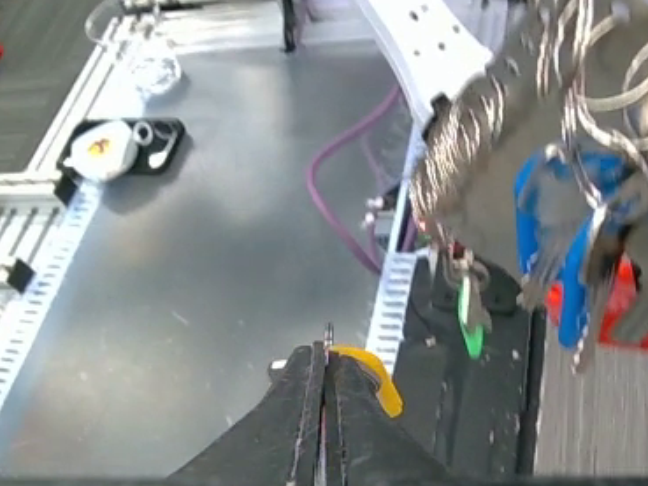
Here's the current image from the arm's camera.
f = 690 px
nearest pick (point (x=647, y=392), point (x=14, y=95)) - Point (x=647, y=392)
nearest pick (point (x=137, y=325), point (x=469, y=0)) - Point (x=137, y=325)
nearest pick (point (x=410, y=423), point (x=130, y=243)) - Point (x=410, y=423)
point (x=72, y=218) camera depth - 29.8 inches
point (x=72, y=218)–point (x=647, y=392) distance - 23.3 inches
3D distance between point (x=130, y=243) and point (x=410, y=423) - 14.1 inches
